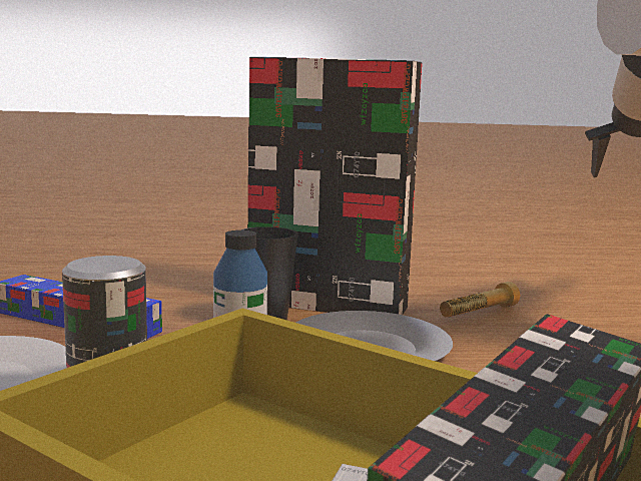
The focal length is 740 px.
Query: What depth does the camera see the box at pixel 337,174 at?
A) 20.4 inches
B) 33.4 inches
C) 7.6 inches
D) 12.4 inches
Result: B) 33.4 inches
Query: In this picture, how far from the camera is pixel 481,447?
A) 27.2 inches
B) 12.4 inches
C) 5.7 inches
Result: B) 12.4 inches
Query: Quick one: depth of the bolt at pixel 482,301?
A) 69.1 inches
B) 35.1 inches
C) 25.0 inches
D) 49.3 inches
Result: B) 35.1 inches
